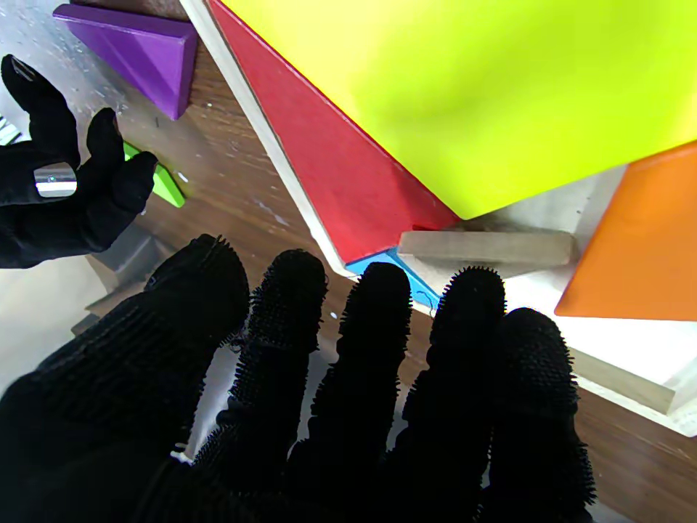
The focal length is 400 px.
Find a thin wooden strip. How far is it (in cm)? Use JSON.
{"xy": [486, 247], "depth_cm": 11.8}
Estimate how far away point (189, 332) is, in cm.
7.3
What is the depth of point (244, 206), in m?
0.28
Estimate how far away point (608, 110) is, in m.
0.07
